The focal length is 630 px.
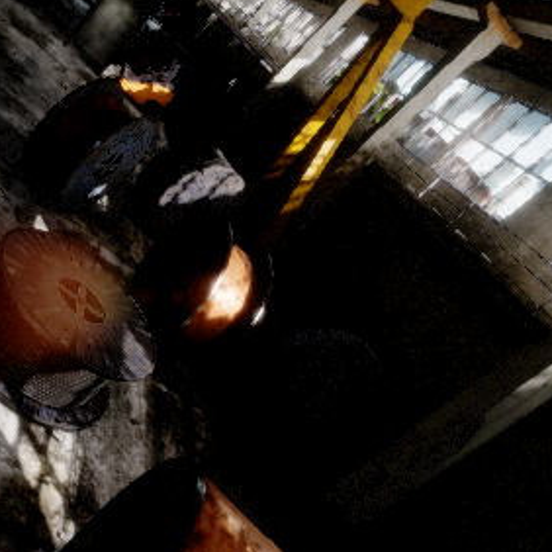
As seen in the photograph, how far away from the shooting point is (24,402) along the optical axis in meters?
5.74

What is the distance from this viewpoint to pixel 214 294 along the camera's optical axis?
8.24 m

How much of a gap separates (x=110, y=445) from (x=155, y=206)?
6.09 meters

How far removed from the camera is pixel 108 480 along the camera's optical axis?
6045 millimetres

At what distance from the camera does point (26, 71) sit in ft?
45.3

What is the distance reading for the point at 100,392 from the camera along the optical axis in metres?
6.95

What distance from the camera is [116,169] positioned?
33.4ft

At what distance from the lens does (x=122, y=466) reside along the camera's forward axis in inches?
251

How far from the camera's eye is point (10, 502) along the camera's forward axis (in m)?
4.83

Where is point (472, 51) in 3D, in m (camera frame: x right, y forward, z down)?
(3.97, 14.46, -4.72)

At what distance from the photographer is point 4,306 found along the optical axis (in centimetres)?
570

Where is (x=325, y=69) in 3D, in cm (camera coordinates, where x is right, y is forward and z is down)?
(187, 2876, -902)

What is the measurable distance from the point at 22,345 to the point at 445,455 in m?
5.71

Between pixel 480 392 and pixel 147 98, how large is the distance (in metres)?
15.6

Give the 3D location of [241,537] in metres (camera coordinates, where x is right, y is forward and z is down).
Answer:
(-0.21, 3.34, 1.41)
